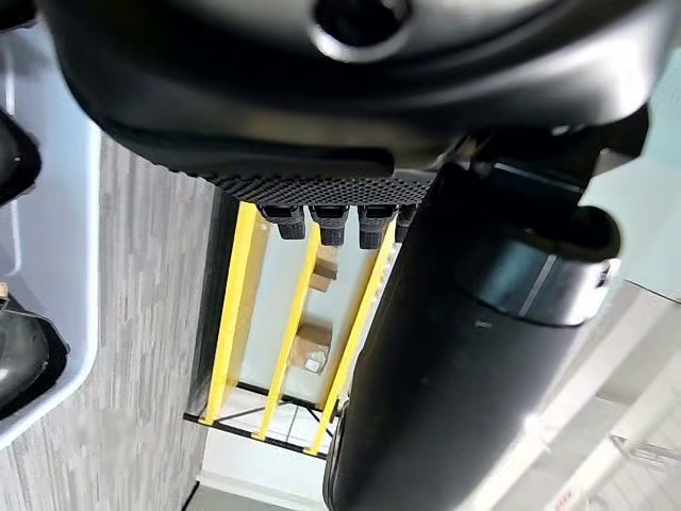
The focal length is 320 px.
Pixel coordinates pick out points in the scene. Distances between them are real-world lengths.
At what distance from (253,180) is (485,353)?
71 mm

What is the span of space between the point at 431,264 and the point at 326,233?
0.393 feet

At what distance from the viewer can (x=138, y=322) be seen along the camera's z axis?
1.321 metres

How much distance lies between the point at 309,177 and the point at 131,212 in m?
1.303

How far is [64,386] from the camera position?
0.424 meters

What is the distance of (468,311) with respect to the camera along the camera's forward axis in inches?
2.52

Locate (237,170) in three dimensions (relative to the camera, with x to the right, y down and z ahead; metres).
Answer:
(-0.026, -0.021, 0.069)

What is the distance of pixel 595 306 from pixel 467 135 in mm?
42

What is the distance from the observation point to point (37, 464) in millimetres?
992

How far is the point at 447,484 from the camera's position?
8.2cm

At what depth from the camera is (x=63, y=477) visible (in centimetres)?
112.5

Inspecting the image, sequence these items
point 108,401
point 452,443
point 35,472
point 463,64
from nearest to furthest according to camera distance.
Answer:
point 463,64 < point 452,443 < point 35,472 < point 108,401

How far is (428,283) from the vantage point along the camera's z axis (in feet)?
0.222

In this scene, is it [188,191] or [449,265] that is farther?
[188,191]

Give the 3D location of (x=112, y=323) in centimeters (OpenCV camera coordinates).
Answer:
(-90.1, 18.9, 117.0)

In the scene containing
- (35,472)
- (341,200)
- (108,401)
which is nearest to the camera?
(341,200)

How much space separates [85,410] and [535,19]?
63.07 inches

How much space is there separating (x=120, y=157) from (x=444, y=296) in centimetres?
124.2

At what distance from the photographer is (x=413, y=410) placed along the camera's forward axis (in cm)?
7.5

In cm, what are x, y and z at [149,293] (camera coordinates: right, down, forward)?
(-87.2, 9.2, 133.6)

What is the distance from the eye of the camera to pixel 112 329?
118.0cm

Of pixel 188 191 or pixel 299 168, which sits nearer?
pixel 299 168

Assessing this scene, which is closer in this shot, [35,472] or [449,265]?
[449,265]
